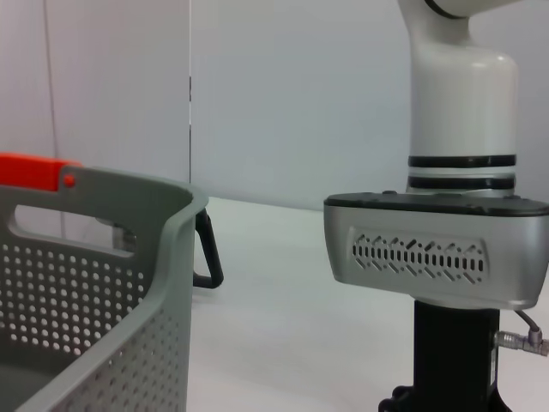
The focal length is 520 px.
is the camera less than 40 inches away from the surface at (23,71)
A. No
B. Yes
B. Yes
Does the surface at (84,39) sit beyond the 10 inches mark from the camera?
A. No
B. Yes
B. Yes
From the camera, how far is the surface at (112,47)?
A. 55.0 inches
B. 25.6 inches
B. 25.6 inches
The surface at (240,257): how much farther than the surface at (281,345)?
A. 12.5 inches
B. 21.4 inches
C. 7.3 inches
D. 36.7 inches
C. 7.3 inches
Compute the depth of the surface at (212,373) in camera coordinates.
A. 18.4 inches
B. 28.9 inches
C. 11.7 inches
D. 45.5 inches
A. 18.4 inches
